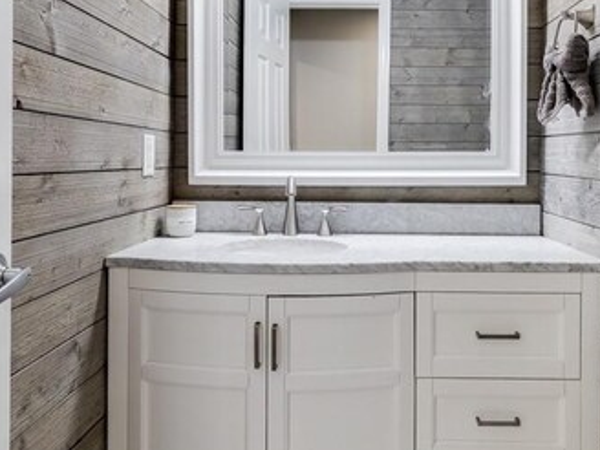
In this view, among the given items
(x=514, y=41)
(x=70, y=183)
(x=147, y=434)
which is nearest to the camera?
(x=70, y=183)

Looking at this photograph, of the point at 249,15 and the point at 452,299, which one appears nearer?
the point at 452,299

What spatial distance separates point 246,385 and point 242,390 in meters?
0.02

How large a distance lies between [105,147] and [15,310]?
49 cm

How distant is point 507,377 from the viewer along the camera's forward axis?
4.83 feet

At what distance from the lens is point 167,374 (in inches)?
60.1

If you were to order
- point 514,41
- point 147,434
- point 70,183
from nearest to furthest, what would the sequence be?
point 70,183 → point 147,434 → point 514,41

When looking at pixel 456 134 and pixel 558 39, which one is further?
pixel 456 134

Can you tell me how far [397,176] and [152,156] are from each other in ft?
2.62

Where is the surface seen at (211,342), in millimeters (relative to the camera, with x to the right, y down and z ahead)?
(-215, 288, 1495)

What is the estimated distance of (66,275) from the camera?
1.32m

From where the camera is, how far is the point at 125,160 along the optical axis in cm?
160

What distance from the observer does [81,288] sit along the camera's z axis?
1395mm

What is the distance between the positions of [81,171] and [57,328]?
342 mm

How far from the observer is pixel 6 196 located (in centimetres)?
87

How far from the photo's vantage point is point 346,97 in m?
1.96

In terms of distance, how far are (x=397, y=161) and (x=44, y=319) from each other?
119 centimetres

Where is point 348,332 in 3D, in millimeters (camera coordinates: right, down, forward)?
(125, 263, 1469)

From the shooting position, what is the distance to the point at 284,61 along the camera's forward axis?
1975mm

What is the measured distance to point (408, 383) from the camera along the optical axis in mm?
1491

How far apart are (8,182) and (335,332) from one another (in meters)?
0.85

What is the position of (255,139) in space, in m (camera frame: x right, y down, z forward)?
(-0.15, -0.30, 2.02)
